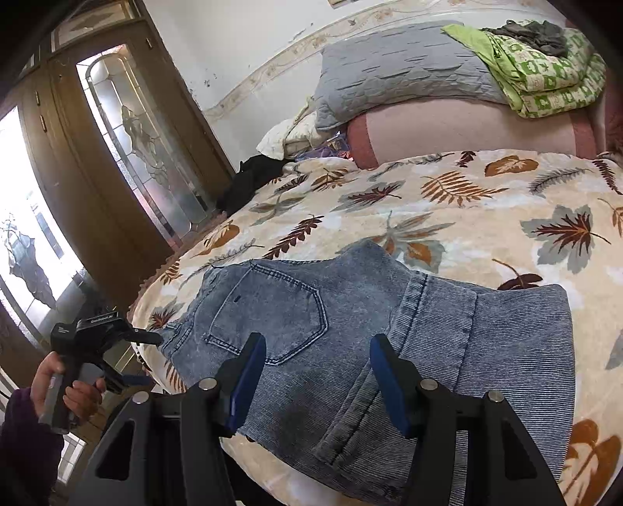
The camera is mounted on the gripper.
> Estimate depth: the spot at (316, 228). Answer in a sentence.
The depth is 44.9 centimetres.
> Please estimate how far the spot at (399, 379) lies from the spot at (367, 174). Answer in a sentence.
I'd say 62.3 centimetres.
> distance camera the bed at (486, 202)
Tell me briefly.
About 29.3 centimetres from the camera.
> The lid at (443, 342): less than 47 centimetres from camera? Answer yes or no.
I can't spot any lid.
